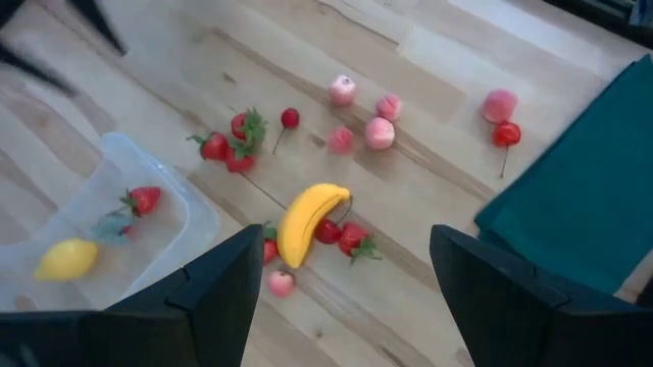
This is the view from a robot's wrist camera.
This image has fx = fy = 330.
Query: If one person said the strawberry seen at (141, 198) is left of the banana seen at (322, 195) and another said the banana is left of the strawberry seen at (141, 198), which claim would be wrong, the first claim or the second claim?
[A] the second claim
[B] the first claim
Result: [A]
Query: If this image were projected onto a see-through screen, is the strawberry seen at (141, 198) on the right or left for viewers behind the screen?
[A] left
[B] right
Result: [B]
